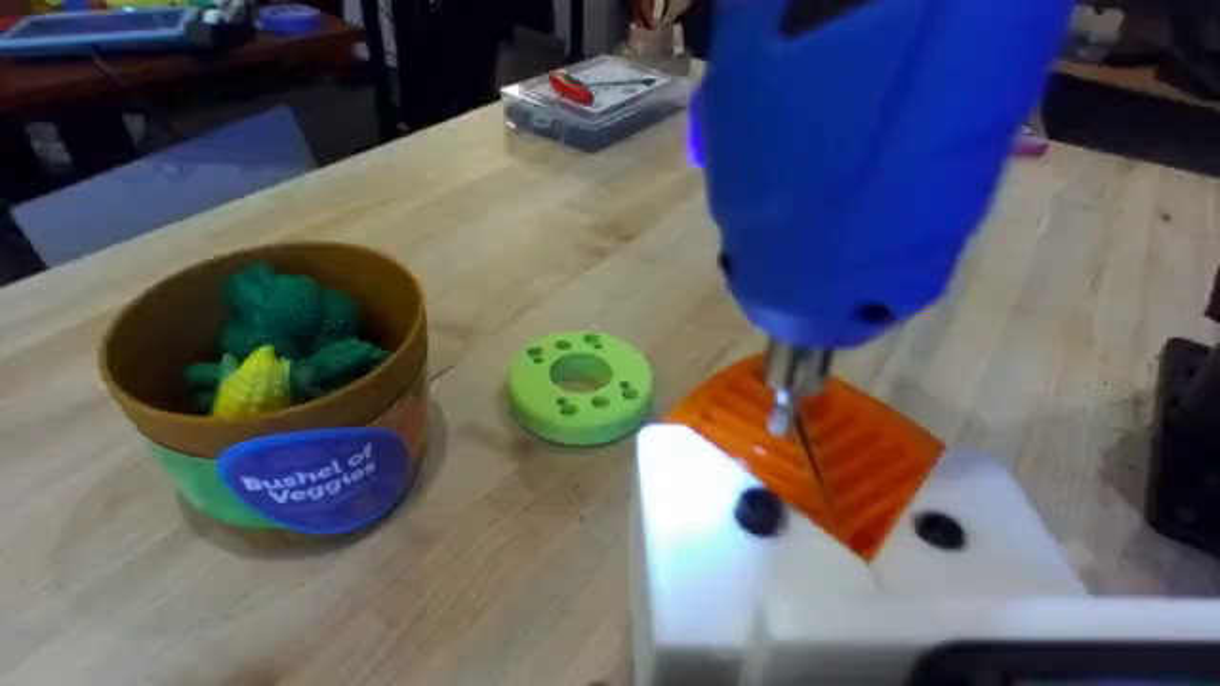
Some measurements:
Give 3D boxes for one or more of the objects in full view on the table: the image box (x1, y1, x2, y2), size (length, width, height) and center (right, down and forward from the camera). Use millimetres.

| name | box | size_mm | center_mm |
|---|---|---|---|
| green ring | [149, 442, 282, 528] | [42, 7, 72] | [-170, 76, 304] |
| green ring | [507, 332, 654, 446] | [84, 82, 19] | [-18, 29, 418] |

